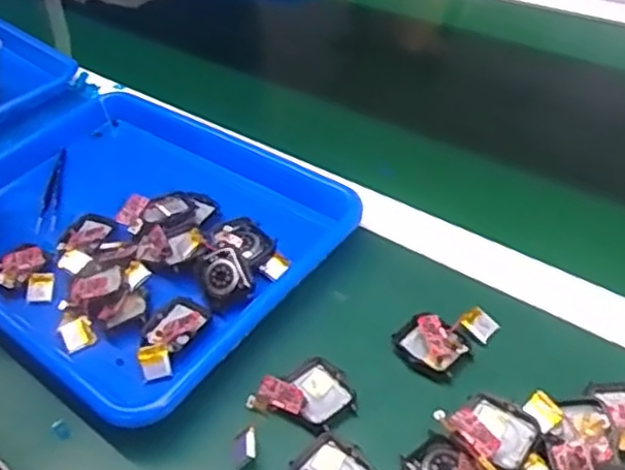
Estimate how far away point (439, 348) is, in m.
0.475
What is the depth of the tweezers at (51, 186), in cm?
65.5
